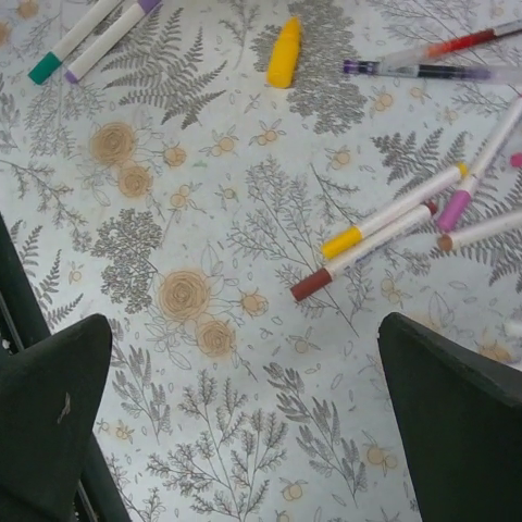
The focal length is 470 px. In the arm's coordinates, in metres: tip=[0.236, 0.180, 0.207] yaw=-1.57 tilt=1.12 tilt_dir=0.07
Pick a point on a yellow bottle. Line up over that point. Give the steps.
Yellow bottle: pixel (282, 64)
Where the gripper would land: (286, 355)
Offset right in the image ≈ 0.003 m
Offset up in the image ≈ 0.229 m
Image right, in the arm's axes = (cos(yaw), sin(yaw)) = (cos(-1.57), sin(-1.57)) = (0.001, -1.000)
Image up, in the arm's axes = (-sin(yaw), cos(yaw)) = (1.000, 0.001)
Move = offset right × image right + offset up × image up = 0.003 × (0.001, -1.000) + 0.229 × (1.000, 0.001) = (0.229, -0.003) m
Goal = tip + move = (0.236, 0.180) + (0.229, -0.003) = (0.465, 0.177) m
Length of the move = √(0.229² + (-0.003)²) = 0.229 m
Lined up before moving (within 0.02 m)? 0.229 ≥ 0.02, so no
